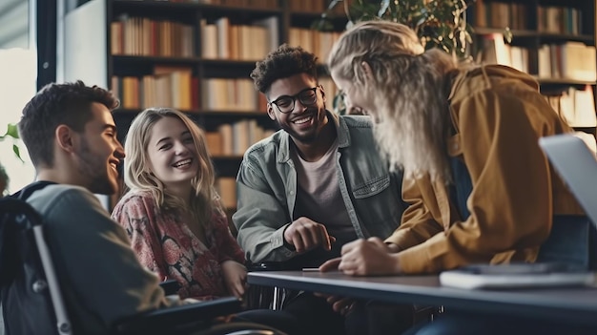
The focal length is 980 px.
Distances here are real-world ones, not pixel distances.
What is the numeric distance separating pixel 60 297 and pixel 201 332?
31 centimetres

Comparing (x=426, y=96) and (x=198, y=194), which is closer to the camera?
(x=426, y=96)

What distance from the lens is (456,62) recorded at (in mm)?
2482

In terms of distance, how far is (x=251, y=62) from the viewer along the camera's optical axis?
22.0 ft

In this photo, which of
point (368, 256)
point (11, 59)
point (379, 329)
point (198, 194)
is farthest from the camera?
point (11, 59)

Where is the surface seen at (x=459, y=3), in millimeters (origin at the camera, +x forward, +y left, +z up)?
(5238, -863, 881)

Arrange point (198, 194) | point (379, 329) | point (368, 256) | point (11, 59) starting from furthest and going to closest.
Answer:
point (11, 59), point (198, 194), point (379, 329), point (368, 256)

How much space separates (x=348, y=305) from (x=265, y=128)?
404 cm

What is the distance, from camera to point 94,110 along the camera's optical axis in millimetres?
2398

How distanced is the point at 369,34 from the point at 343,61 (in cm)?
10

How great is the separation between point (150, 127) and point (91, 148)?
90cm

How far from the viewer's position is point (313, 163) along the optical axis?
345cm

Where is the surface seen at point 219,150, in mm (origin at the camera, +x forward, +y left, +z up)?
(6617, 534, 116)

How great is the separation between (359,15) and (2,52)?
2.43 m

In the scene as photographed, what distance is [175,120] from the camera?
3.26 meters

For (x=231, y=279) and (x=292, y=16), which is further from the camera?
(x=292, y=16)

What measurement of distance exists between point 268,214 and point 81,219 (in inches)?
53.4

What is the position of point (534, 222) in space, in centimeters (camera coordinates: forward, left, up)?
(213, -52, -12)

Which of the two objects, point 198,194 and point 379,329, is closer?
point 379,329

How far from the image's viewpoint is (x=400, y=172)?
338cm

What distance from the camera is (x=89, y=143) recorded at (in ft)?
7.72

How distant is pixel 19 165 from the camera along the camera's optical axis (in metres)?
6.11

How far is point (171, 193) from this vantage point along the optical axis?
3191mm
